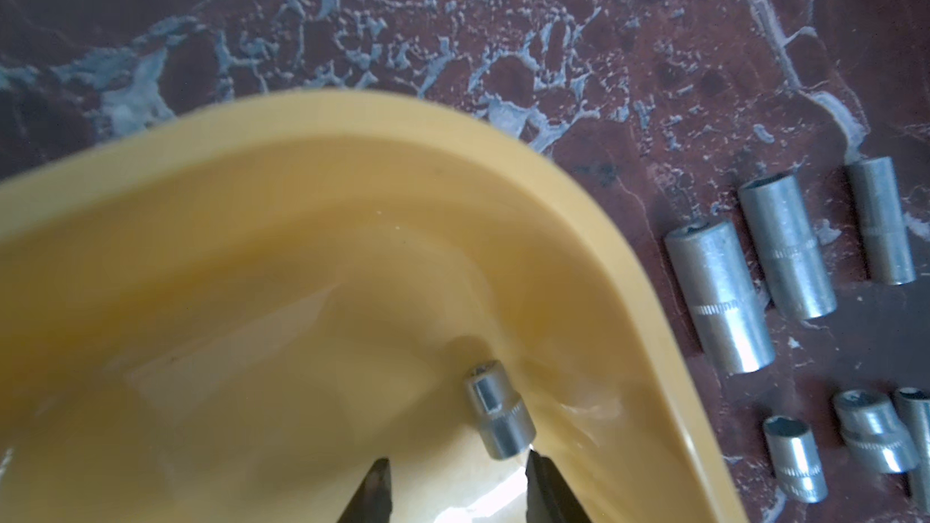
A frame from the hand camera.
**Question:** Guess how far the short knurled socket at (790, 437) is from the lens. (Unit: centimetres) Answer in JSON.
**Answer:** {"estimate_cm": 13.3}

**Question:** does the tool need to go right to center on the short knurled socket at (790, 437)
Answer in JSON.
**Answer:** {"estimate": true}

